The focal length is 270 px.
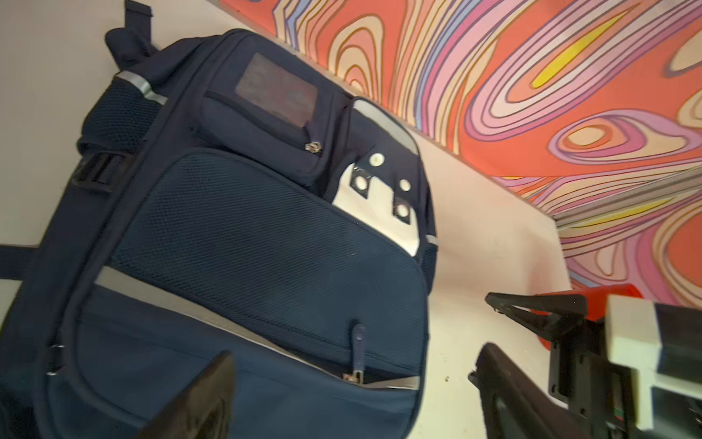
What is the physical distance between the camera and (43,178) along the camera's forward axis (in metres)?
0.230

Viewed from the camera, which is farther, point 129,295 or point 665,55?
point 665,55

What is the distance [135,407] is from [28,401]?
85 millimetres

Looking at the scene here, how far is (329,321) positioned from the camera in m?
0.213

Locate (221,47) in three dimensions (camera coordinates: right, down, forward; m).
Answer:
(-0.133, -0.165, 0.272)

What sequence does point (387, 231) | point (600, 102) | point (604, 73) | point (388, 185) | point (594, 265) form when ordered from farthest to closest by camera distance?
1. point (594, 265)
2. point (600, 102)
3. point (604, 73)
4. point (388, 185)
5. point (387, 231)

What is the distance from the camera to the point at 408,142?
36.9cm

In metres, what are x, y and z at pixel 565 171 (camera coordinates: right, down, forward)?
(0.518, -0.110, 0.665)

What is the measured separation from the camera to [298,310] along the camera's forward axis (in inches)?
7.94

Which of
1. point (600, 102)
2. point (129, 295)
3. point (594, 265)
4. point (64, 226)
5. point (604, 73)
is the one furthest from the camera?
point (594, 265)

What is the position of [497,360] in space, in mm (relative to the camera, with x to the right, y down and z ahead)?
(42, 38, 80)

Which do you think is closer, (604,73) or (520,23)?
(520,23)

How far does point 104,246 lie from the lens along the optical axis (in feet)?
0.489

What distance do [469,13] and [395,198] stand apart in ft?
1.043

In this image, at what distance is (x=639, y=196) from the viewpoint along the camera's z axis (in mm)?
684

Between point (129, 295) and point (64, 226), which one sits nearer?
point (129, 295)

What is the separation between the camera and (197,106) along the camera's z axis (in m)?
0.214

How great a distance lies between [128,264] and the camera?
15.2 cm

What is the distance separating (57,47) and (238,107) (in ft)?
0.692

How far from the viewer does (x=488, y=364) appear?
0.267 feet

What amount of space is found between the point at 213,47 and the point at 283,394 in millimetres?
301

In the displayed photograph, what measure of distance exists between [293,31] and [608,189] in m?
0.823

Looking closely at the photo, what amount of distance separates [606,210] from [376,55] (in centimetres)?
73.3
